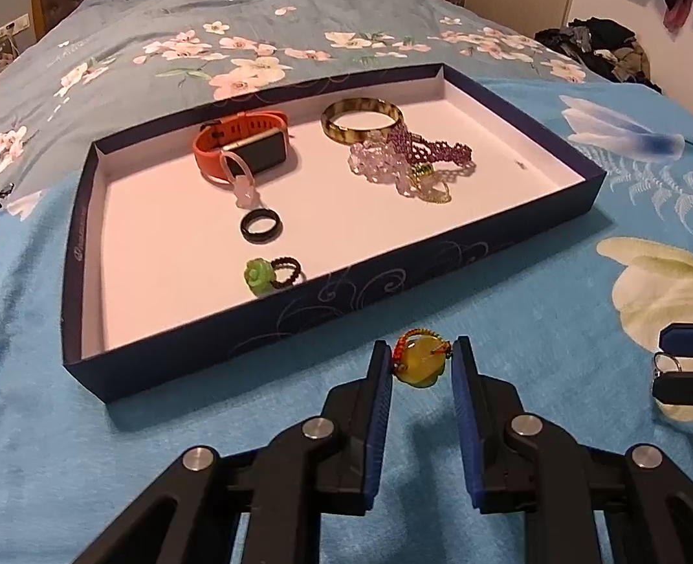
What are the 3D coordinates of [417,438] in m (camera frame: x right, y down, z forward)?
(0.024, 0.059, 0.140)

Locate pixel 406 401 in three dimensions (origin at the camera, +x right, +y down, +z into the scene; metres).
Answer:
(0.022, 0.047, 0.149)

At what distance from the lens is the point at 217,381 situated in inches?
6.14

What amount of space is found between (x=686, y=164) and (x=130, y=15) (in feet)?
4.31

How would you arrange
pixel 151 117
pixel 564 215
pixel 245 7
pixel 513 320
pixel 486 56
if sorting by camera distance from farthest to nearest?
pixel 245 7 → pixel 486 56 → pixel 151 117 → pixel 564 215 → pixel 513 320

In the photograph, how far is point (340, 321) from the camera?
6.85 inches

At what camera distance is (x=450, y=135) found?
27.5 cm

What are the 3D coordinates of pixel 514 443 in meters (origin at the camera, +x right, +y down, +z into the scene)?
(0.033, 0.035, 0.073)

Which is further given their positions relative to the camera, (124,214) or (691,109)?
(691,109)

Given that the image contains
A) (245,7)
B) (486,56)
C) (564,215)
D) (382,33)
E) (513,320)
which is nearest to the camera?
(513,320)

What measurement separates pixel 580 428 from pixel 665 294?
0.11 metres

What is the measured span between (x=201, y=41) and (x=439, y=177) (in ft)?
2.13

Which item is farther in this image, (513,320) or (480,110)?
(480,110)

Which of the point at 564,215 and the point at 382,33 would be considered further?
the point at 382,33

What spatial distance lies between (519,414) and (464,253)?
11.4 centimetres

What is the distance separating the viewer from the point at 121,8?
3.539ft

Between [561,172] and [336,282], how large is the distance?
179mm

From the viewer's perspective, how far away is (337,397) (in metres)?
0.10

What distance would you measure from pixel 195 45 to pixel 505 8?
203.4 cm

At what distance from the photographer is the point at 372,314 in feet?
0.58

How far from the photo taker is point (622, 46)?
44.13 inches

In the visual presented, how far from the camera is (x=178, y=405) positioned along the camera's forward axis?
0.486ft

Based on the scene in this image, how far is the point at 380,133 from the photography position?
0.25 metres
